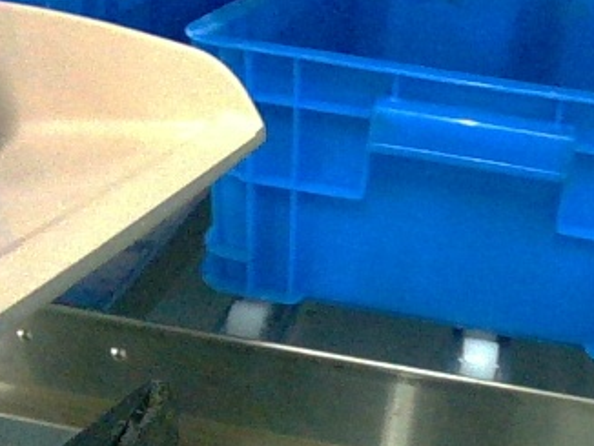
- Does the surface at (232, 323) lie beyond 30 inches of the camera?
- no
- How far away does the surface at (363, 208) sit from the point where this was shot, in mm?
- approx. 413 millimeters
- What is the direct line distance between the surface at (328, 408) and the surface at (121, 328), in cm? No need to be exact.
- approx. 12 centimeters
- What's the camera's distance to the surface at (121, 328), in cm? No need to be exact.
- approx. 42 centimeters
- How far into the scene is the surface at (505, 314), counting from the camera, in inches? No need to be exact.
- approx. 17 inches
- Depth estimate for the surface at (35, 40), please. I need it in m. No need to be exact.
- approx. 0.32 meters
